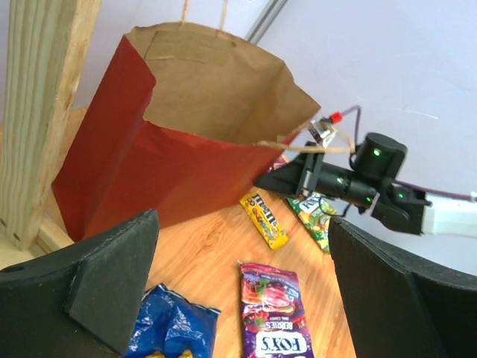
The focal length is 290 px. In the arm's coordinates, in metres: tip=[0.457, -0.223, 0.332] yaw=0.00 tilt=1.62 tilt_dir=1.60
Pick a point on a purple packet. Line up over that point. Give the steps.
Purple packet: at (276, 330)
Spot straight below the gripper: (106, 349)
Gap right in the picture ≈ 0.246 m
Gap up in the picture ≈ 0.062 m
Picture right, in the arm's axes = (cos(yaw), sin(yaw)) = (cos(0.00), sin(0.00)) = (1.000, 0.000)
Picture up, in the arm's axes = (-sin(yaw), cos(yaw)) = (0.000, 1.000)
Move = gap right × picture right + gap up × picture up = 0.246 × (1.000, 0.000) + 0.062 × (0.000, 1.000) = (0.246, 0.062) m
Target = tip + move = (0.457, -0.223) + (0.246, 0.062) = (0.703, -0.161) m
Length of the move = √(0.246² + 0.062²) = 0.254 m
Lined up already (within 0.02 m)? 0.254 ≥ 0.02, so no
